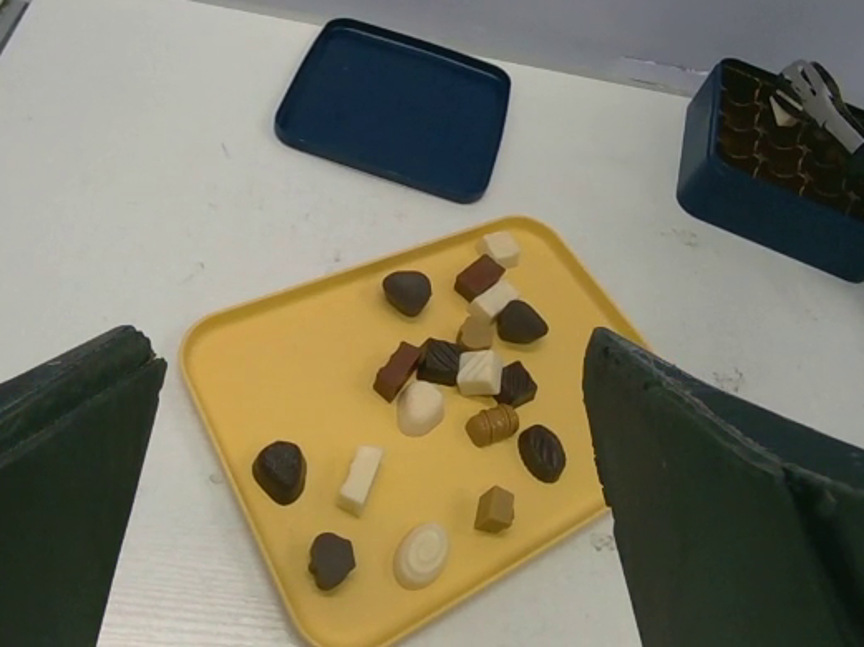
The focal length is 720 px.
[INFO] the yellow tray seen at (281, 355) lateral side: left
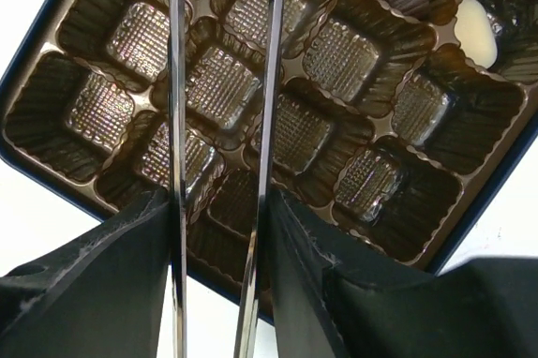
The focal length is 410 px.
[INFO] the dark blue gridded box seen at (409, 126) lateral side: right
